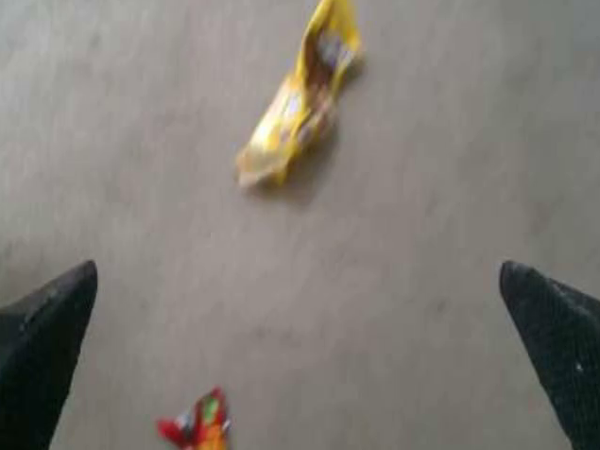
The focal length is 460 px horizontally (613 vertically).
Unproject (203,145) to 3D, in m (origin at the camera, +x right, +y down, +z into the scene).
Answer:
(-0.088, -0.054, 0.416)

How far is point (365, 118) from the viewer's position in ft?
1.441

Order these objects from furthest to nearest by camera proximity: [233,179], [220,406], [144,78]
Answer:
[144,78] > [233,179] > [220,406]

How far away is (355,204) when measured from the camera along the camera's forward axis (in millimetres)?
383

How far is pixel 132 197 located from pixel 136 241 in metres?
0.038

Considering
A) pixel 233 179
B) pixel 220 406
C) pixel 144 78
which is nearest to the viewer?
pixel 220 406

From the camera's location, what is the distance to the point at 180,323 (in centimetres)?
32.0

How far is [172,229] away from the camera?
364mm

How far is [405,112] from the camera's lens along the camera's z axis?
44.3 cm

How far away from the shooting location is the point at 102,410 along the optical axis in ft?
0.933

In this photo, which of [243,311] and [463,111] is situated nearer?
[243,311]

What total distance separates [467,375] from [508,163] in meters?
0.167

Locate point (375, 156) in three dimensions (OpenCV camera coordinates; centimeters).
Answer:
(6.4, -4.4, 41.3)

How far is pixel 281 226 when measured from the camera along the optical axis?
14.55 inches

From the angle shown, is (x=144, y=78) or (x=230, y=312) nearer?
(x=230, y=312)

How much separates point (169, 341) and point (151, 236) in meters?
0.076

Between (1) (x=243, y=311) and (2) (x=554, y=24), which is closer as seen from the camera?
(1) (x=243, y=311)

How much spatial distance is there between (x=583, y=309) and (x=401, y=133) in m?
0.341

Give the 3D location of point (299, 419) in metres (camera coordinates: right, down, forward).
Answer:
(-0.001, 0.093, 0.289)

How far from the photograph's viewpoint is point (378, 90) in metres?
0.461

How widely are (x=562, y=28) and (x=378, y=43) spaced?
0.191 meters

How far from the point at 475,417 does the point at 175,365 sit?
0.197 m

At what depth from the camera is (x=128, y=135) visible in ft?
1.372
